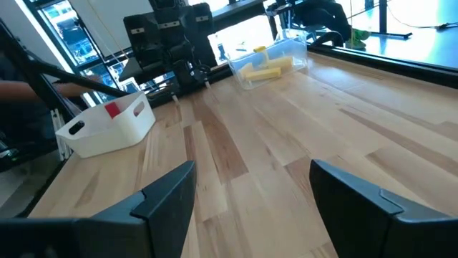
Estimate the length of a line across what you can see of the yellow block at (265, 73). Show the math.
Actual span ≈ 9.2 cm
Endpoints: (245, 77), (280, 71)
Apparent span = √((280 - 245)² + (77 - 71)²) = 36 px
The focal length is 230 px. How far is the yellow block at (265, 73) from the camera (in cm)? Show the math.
Depth = focal length × actual span / apparent span = 230 × 9.2 / 36 = 58.8 cm
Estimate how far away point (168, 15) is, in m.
0.513
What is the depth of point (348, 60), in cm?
53.7
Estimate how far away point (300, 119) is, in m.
0.402
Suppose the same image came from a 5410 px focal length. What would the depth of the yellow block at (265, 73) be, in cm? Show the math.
Depth = focal length × actual span / apparent span = 5410 × 9.2 / 36 = 1382.6 cm
